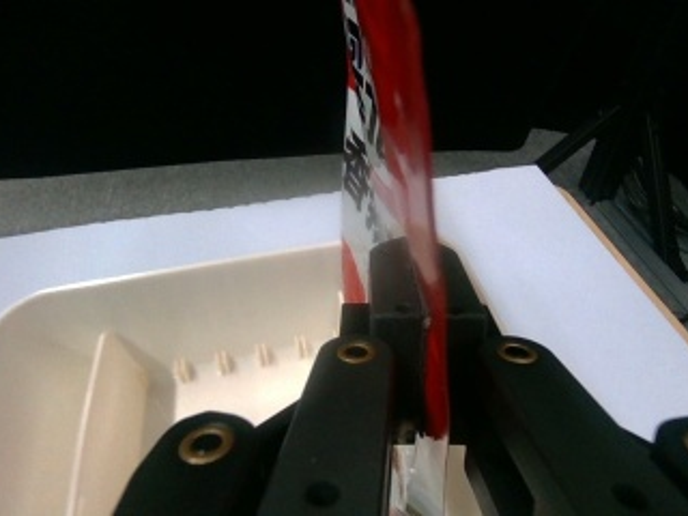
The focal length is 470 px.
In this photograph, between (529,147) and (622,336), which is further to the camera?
(529,147)

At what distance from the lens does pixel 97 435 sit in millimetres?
229

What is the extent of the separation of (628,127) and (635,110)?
47mm

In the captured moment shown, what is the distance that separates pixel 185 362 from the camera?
29.5 cm

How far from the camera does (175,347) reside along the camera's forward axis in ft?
0.932

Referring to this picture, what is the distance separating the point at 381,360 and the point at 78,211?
1.541m

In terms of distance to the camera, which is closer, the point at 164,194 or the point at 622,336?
the point at 622,336

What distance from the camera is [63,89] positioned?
0.933 m

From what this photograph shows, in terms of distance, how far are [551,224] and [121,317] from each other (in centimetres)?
33.7

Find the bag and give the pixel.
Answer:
(388, 162)

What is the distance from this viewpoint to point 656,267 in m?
1.184

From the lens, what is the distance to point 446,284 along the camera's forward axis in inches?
3.45

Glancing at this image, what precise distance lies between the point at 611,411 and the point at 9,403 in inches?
12.84

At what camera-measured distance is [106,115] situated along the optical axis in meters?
0.984

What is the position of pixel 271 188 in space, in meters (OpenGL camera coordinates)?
(-0.220, 0.216, -1.455)

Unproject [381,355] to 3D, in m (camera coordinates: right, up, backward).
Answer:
(0.006, -0.015, -0.072)

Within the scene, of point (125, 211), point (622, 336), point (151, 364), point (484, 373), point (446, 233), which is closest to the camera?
point (484, 373)

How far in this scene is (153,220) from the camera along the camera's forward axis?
0.409 meters
